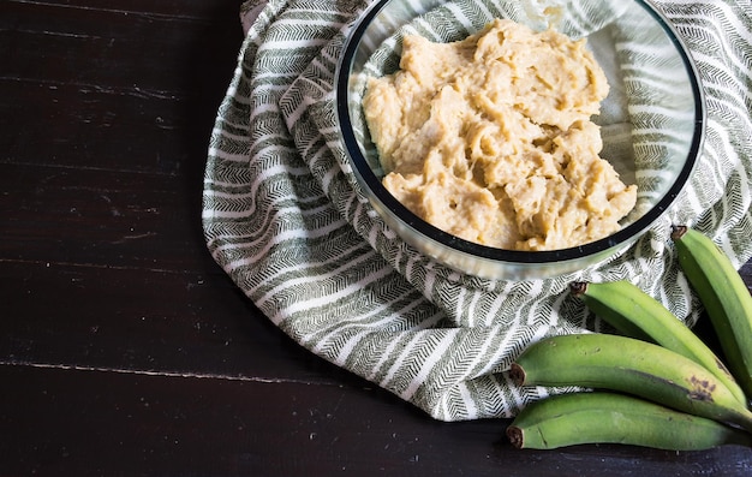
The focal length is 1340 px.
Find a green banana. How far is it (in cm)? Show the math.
Location: (651, 325)
Endpoints: (574, 282), (746, 398)
Apparent size = sqrt((746 - 574)^2 + (398 - 282)^2) = 207 px
True size: about 12.2 cm
Depth = focal length * true size / apparent size = 1340 * 12.2 / 207 = 79.0 cm
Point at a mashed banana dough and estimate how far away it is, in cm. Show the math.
Location: (499, 139)
Endpoints: (371, 79), (628, 209)
Apparent size = sqrt((628 - 371)^2 + (209 - 79)^2) = 288 px
True size: about 17.2 cm
Depth = focal length * true size / apparent size = 1340 * 17.2 / 288 = 80.0 cm
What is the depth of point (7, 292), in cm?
82.7
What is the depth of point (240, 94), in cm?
89.3
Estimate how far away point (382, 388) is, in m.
0.809
